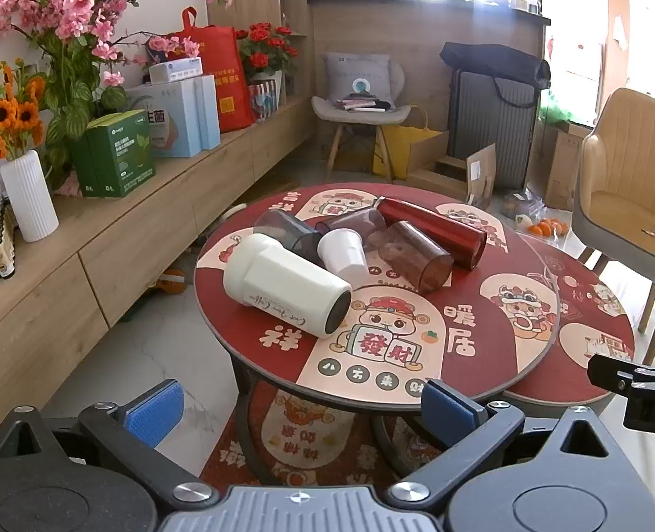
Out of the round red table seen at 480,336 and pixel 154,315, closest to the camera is the round red table seen at 480,336.
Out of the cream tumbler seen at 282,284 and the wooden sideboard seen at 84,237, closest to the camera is the cream tumbler.
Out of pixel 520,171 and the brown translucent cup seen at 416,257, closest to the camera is the brown translucent cup seen at 416,257.
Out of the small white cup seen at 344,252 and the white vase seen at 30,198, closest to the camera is the small white cup.
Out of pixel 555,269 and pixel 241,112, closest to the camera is pixel 555,269.
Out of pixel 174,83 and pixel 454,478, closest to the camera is pixel 454,478.
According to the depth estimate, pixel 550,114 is 1.677 meters from the camera.
